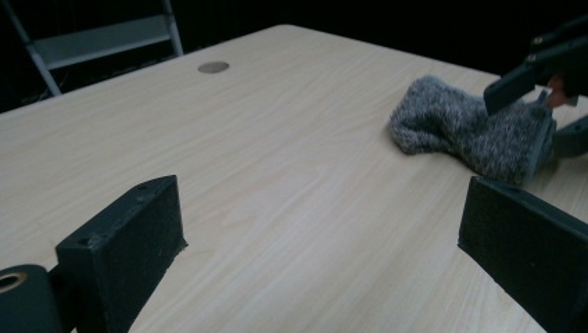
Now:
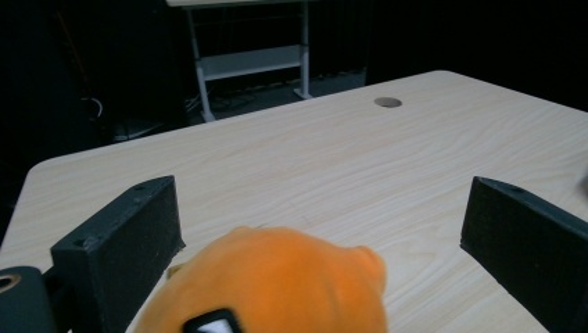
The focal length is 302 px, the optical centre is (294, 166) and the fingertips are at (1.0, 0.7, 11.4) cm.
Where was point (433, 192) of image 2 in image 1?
[234, 168]
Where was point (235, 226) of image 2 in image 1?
out of view
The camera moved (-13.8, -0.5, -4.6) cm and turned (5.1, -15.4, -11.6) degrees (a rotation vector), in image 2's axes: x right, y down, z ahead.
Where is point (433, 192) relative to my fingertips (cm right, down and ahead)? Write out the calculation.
In image 1: (234, 168)
Lens distortion: small
Corrected for the turn = (234, 168) rotated by (-5.1, 15.4, 11.6) degrees = (314, 191)
Shift in x = 314 - 433 = -119 px
Pixels from centre = 314 - 294 = 20 px
Depth = (focal length × move right - pixels from centre × move ahead) / shift = (302 × (-13.8) - 20 × (-4.6)) / (-119) = (-4167.6 - (-92)) / (-119) = -4075.6 / (-119) = 34.2 cm
Right of the camera = (x - centre x) × depth / focal length = (433 - 294) × 34.2 / 302 = 15.7 cm
Down from the camera = (y - centre y) × depth / focal length = (192 - 166) × 34.2 / 302 = 2.9 cm
From the fingertips = (right, down, depth) - fingertips = (15.7, 2.9, 34.2) - (1.0, 0.7, 11.4) = (14.7, 2.2, 22.8) cm
Between the fingers? no
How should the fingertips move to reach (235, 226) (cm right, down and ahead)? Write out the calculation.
In image 1: out of view, so can't triangulate
Depth by eye ≈ 30.4 cm
Right of the camera = (x - centre x) × depth / focal length = (235 - 294) × 30.4 / 302 = -5.9 cm
Down from the camera = (y - centre y) × depth / focal length = (226 - 166) × 30.4 / 302 = 6.0 cm
From the fingertips = (right, down, depth) - fingertips = (-5.9, 6.0, 30.4) - (1.0, 0.7, 11.4) = (-6.9, 5.3, 19.0) cm
Between the fingers? no
